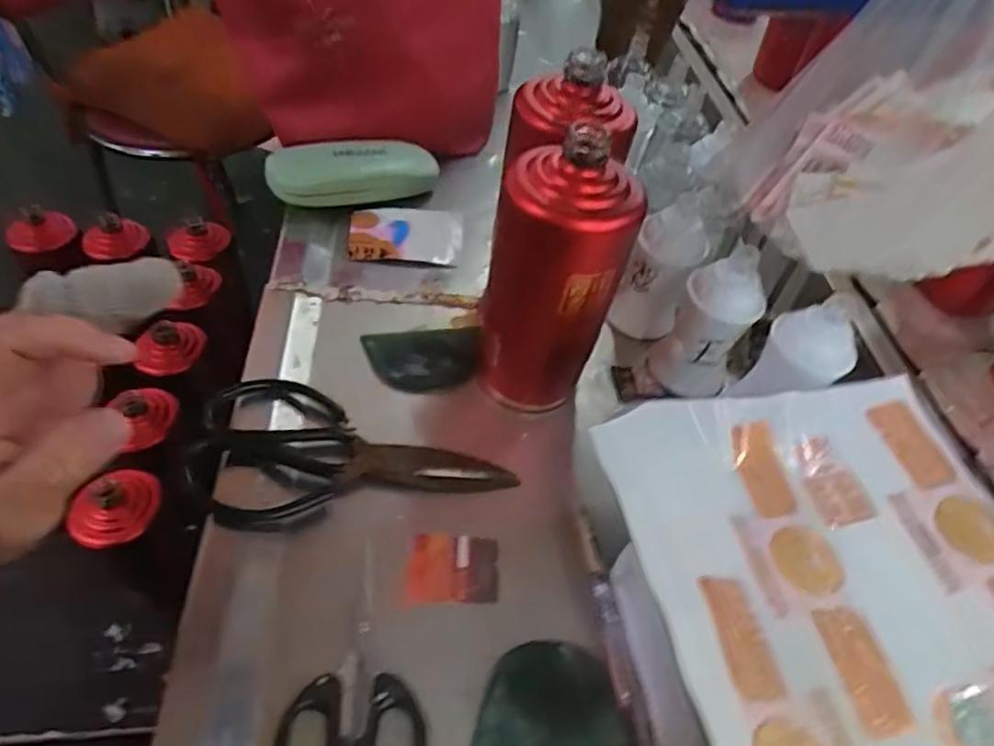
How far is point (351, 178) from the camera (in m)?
0.557
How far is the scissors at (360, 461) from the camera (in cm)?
40.6
